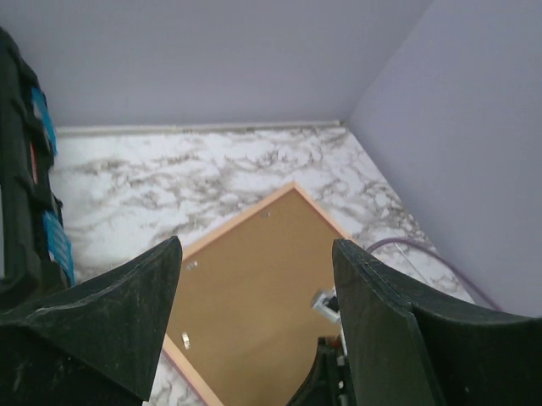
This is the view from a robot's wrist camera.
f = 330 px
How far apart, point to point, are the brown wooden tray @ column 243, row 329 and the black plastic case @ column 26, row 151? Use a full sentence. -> The distance of the brown wooden tray @ column 243, row 329 from the black plastic case @ column 26, row 151 is about 0.385 metres.
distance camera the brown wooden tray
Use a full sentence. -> From the viewpoint of this photo, the brown wooden tray is 0.530 metres away.
